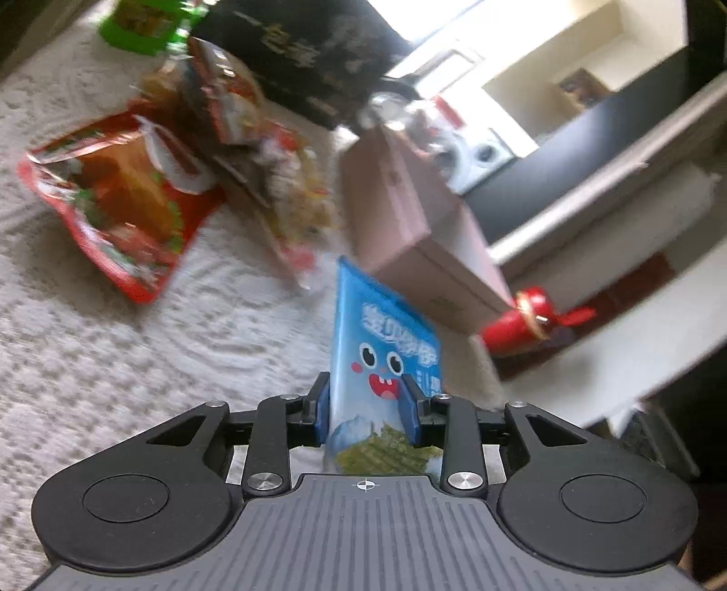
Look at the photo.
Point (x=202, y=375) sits 131 millimetres from the camera.
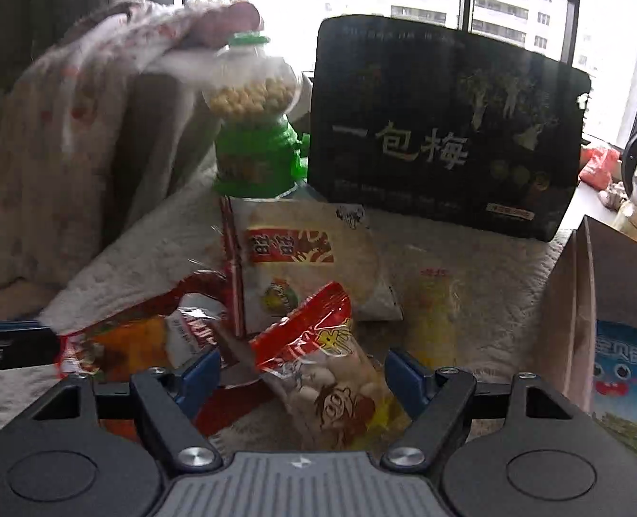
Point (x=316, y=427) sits 135 millimetres from the camera.
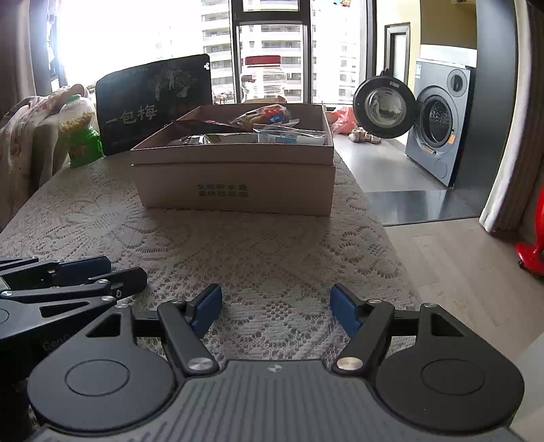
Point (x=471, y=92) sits 955 millimetres from the camera.
